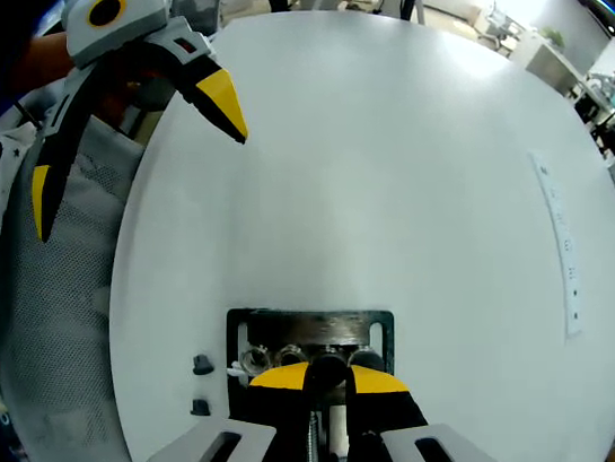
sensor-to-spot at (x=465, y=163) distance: 23.7 cm.
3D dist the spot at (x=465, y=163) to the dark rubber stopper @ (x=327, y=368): 27.0 cm.
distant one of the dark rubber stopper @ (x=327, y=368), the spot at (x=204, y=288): The spot at (x=204, y=288).
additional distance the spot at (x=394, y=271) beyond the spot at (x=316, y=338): 5.7 cm.
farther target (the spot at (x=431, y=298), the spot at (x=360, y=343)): The spot at (x=431, y=298).
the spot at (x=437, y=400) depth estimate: 15.3 cm.
